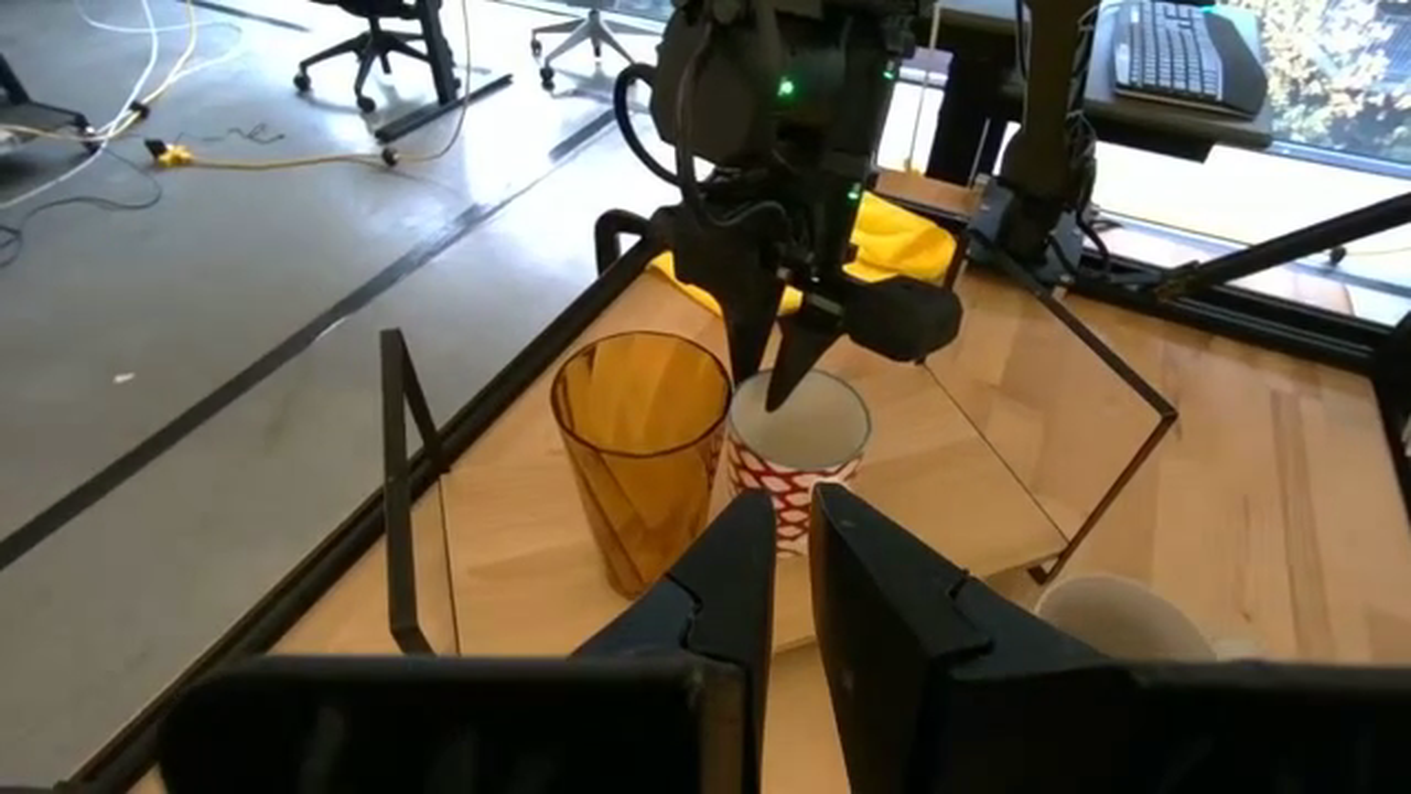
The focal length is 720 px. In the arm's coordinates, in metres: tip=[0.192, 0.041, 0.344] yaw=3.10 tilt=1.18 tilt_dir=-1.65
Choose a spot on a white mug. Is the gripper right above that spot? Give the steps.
White mug: pixel (796, 455)
Going straight down, the gripper lands: below the picture
Gap right in the picture ≈ 0.051 m
Gap up in the picture ≈ 0.206 m
Picture right, in the arm's axes = (cos(yaw), sin(yaw)) = (cos(3.10), sin(3.10)) = (-0.999, 0.042)
Picture up, in the arm's axes = (-sin(yaw), cos(yaw)) = (-0.042, -0.999)
Move = gap right × picture right + gap up × picture up = 0.051 × (-0.999, 0.042) + 0.206 × (-0.042, -0.999) = (-0.060, -0.204) m
New position = tip + move = (0.192, 0.041) + (-0.060, -0.204) = (0.132, -0.163) m
Length of the move = √((-0.060)² + (-0.204)²) = 0.213 m
Lined up (within 0.02 m)? 0.213 ≥ 0.02, so no
